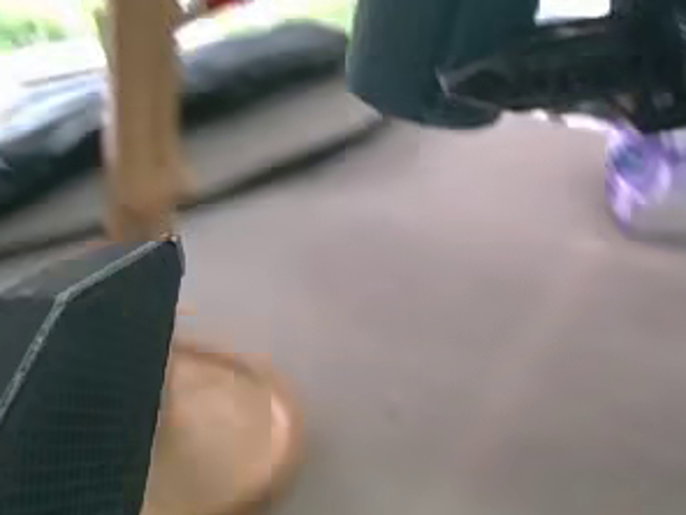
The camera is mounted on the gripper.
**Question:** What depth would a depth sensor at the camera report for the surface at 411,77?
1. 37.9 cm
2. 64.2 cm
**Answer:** 1

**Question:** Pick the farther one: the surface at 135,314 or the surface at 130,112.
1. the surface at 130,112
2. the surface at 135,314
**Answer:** 1

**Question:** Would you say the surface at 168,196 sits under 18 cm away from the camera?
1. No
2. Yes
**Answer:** 1

